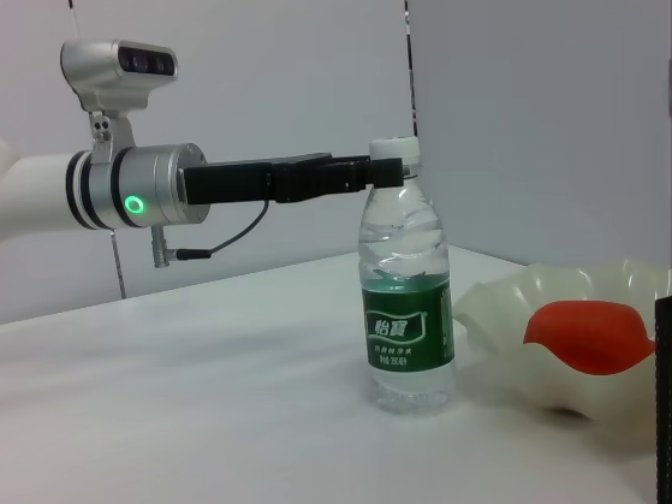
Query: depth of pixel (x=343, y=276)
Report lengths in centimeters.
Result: Approximately 85.0 centimeters.
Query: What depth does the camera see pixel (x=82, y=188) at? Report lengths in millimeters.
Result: The camera is 510 millimeters from pixel (x=82, y=188).
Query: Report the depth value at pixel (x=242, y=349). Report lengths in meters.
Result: Maybe 0.640 meters.
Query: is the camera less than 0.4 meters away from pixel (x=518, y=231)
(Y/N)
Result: N
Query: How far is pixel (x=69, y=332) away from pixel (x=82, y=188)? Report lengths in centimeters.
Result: My estimate is 27.9 centimeters.
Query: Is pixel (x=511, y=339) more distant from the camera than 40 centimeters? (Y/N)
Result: Y
